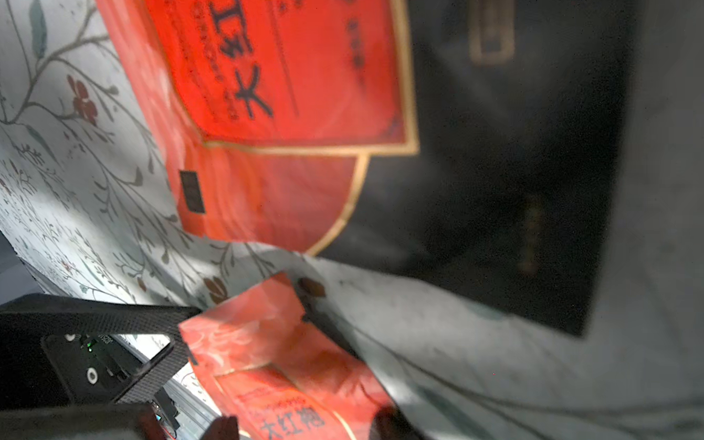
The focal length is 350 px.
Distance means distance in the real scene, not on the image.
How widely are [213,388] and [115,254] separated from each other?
99 millimetres

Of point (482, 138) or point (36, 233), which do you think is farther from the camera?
point (36, 233)

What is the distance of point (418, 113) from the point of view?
0.162 feet

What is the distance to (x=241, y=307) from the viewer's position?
9.7 cm

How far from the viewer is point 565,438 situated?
0.212ft

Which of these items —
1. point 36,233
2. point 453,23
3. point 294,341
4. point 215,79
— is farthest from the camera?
point 36,233

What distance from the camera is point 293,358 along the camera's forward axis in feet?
0.308

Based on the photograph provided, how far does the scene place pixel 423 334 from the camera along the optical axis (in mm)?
71

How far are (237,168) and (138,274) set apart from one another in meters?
0.121

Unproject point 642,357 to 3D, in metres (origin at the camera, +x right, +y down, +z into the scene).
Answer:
(0.038, 0.017, 0.051)

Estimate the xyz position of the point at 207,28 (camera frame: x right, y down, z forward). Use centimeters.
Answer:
(-2.5, -3.0, 5.9)

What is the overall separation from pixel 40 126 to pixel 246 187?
0.427 ft

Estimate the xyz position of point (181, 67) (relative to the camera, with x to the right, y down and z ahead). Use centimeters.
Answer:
(-3.4, -2.8, 6.7)

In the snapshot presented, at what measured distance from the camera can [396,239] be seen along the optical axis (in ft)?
0.204

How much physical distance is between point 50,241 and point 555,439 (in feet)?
1.098

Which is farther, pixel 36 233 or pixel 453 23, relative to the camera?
pixel 36 233

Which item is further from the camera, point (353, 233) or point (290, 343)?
point (290, 343)

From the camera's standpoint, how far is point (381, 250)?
2.57 inches

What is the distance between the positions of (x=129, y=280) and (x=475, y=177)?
18.6cm

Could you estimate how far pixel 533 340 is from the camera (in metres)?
0.059

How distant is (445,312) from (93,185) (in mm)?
145

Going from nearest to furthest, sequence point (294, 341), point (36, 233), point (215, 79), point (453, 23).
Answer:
1. point (453, 23)
2. point (215, 79)
3. point (294, 341)
4. point (36, 233)

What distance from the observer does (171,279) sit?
0.451ft
